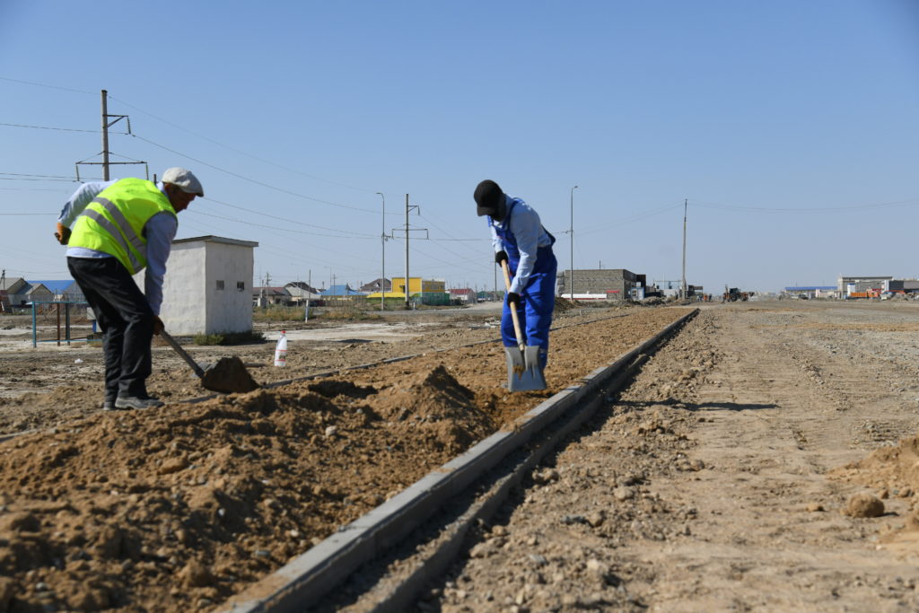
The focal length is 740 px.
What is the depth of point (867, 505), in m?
3.695
